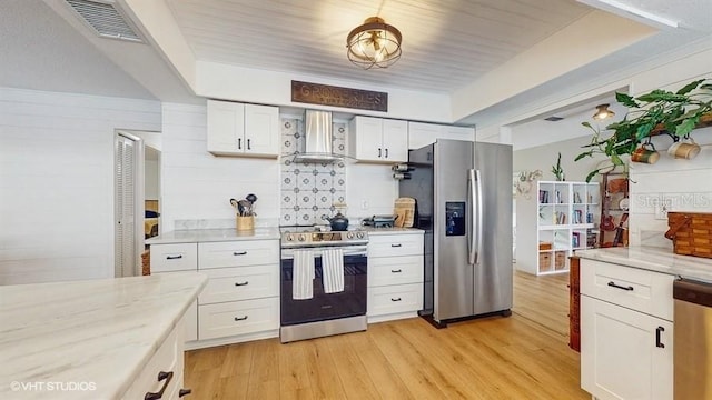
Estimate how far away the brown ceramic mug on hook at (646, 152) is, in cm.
198.9
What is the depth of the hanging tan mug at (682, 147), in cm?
177.5
